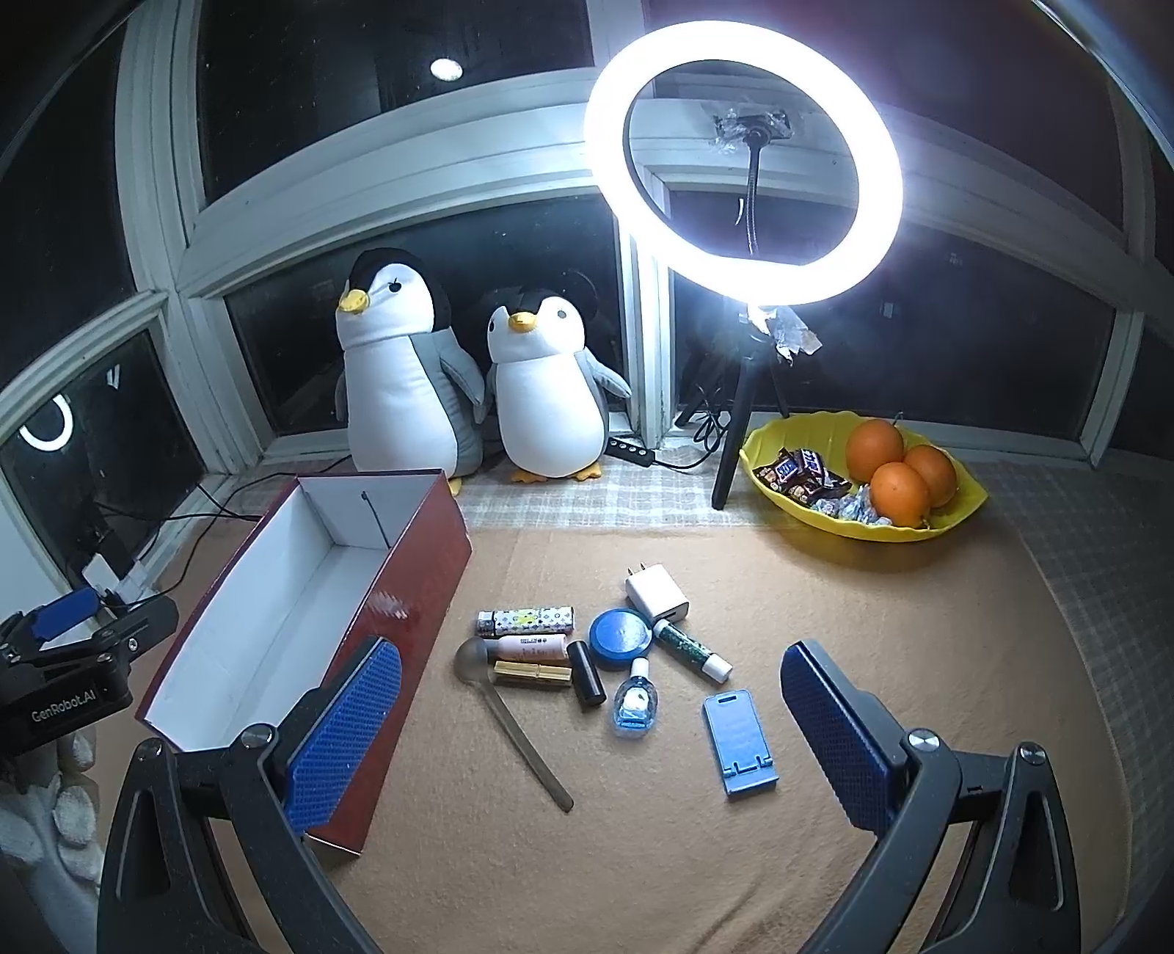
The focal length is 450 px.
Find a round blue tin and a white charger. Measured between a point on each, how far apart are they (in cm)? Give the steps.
Round blue tin: pixel (618, 637), depth: about 33.7 cm
White charger: pixel (656, 592), depth: about 35.6 cm
Gap across the image: about 4.4 cm
Depth gap = 35.6 - 33.7 = 1.9 cm
Distance = sqrt(gap across the image^2 + depth gap^2) = sqrt(4.4^2 + 1.9^2) = 4.8 cm
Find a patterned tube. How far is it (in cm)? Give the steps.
Position in the image: (524, 622)
Edge pixels: (476, 625), (575, 620)
Apparent span = sqrt((575 - 476)^2 + (625 - 620)^2) = 99 px
True span: about 8.3 cm
Distance = focal length * true span / apparent span = 450 * 8.3 / 99 = 37.7 cm
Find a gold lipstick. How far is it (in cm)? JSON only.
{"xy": [533, 671], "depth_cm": 32.2}
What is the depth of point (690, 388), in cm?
53.0
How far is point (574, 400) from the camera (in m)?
0.462
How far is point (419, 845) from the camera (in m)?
0.226
